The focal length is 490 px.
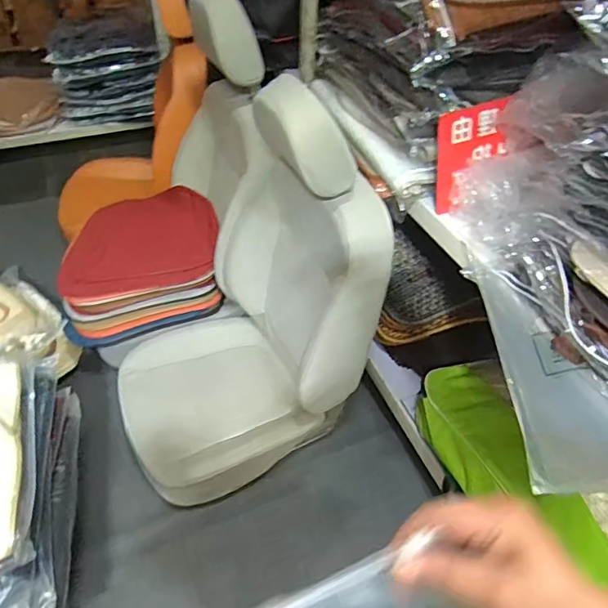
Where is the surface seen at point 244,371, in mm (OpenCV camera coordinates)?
(-164, 187, 1363)

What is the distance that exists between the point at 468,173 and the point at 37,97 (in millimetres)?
2158

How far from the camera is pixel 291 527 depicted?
1.274m

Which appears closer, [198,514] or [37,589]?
[37,589]

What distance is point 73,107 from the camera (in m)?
2.244

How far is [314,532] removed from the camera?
1269 millimetres

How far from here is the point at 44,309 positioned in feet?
5.355

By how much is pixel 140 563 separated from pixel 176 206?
1.065m

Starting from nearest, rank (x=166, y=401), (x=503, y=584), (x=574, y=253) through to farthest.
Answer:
(x=503, y=584), (x=574, y=253), (x=166, y=401)

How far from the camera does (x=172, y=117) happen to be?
168.7 cm

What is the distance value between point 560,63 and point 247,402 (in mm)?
1034

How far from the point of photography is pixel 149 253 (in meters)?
1.580

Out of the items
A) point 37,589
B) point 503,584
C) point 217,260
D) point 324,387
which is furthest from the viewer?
point 217,260

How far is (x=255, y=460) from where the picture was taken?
1.313 m

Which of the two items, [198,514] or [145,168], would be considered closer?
[198,514]

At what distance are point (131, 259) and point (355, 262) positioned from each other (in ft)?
2.788

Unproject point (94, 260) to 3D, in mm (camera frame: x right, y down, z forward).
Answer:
(-642, -134, 1507)

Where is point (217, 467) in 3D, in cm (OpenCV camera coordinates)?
(-22.6, 42.8, 129.1)

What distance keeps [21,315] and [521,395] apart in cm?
140.3

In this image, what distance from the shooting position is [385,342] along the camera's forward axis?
57.04 inches

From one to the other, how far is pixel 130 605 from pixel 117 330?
73.2cm

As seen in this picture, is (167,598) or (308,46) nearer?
(167,598)

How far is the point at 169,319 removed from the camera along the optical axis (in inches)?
61.46
